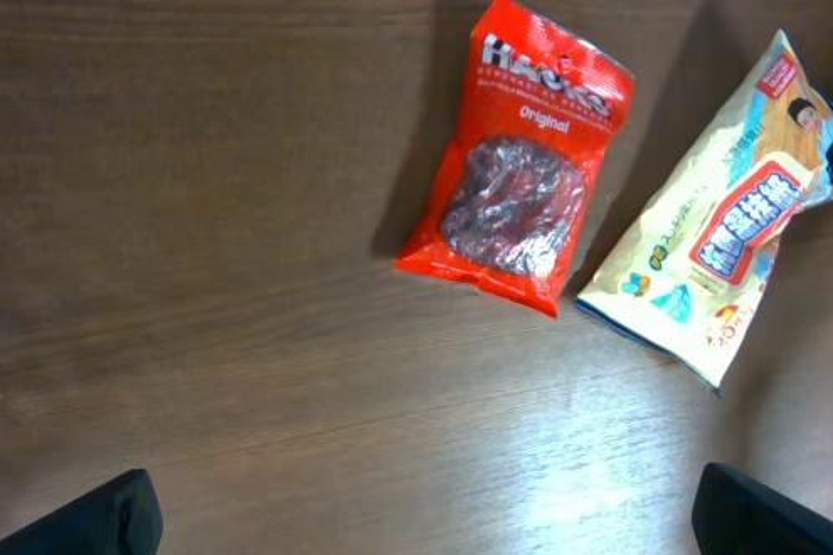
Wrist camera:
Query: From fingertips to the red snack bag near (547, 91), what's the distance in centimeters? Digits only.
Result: 27.6
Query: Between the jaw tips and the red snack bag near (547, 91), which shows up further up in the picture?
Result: the red snack bag near (547, 91)
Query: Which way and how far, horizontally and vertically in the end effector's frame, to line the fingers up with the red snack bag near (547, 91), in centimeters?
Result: 6.7 right / 4.4 up
